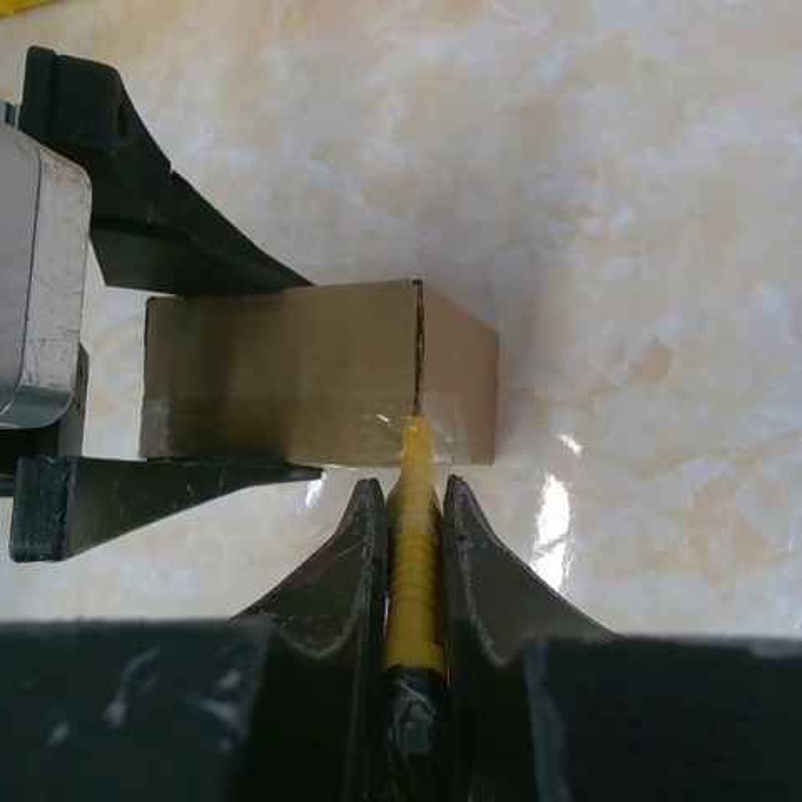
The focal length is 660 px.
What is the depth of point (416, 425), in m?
0.18
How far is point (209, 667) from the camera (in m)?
0.03
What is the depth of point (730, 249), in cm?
27.4
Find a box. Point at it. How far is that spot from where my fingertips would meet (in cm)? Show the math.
Where the fingertips would meet: pixel (424, 495), depth: about 14.9 cm
Box: pixel (304, 375), depth: about 21.9 cm
Forward = object depth - fingertip depth = 21.9 - 14.9 = 7.0 cm
Right of the fingertips: about -4.2 cm
Down from the fingertips: about -3.1 cm
Total distance = sqrt(forward^2 + right^2 + down^2) = sqrt(7.0^2 + (-4.2)^2 + (-3.1)^2) = 8.7 cm
